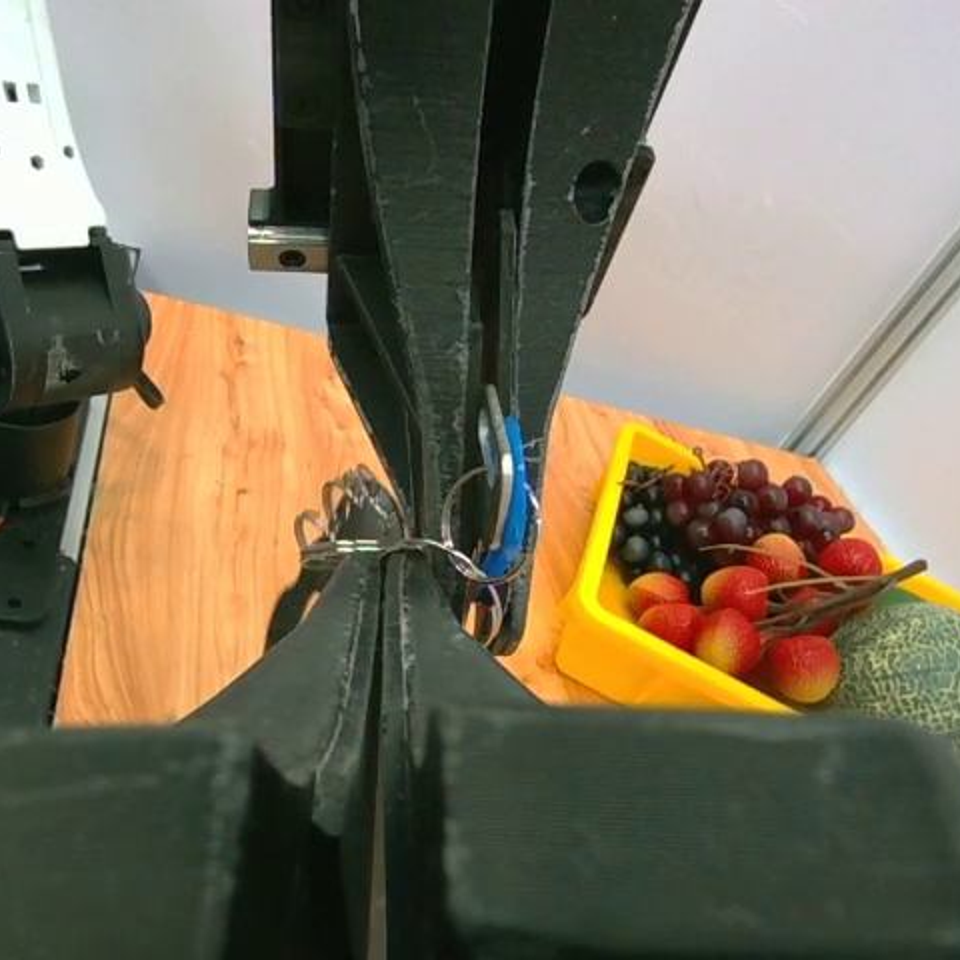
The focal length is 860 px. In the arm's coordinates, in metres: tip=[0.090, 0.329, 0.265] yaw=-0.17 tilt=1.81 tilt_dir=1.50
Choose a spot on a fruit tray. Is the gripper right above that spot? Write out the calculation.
Fruit tray: at (649, 675)
Going straight down, the gripper lands: below the image
Gap right in the image ≈ 0.244 m
Gap up in the image ≈ 0.221 m
Image right, in the arm's axes = (cos(yaw), sin(yaw)) = (cos(-0.17), sin(-0.17)) = (0.986, -0.169)
Image up, in the arm's axes = (-sin(yaw), cos(yaw)) = (0.169, 0.986)
Move = gap right * image right + gap up * image up = 0.244 * (0.986, -0.169) + 0.221 * (0.169, 0.986) = (0.278, 0.177) m
New position = tip + move = (0.090, 0.329) + (0.278, 0.177) = (0.368, 0.506) m
Length of the move = sqrt(0.278^2 + 0.177^2) = 0.330 m
Lined up (within 0.02 m)? 0.330 >= 0.02, so no
